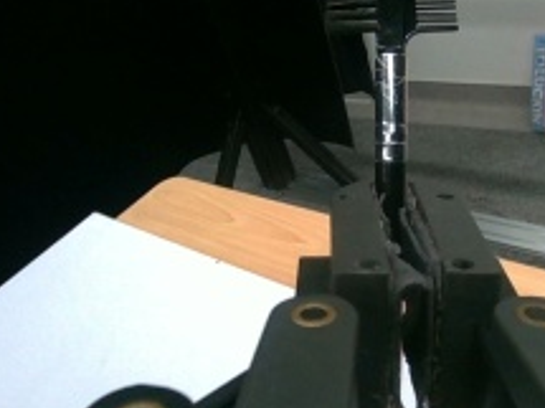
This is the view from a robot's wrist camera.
the brush located at x=391, y=92 / the surface at x=455, y=323 distance: 0.049 m
spatial distance the surface at x=69, y=191 to the surface at x=72, y=264: 0.737 m
depth at the brush located at x=391, y=92: 0.106 m
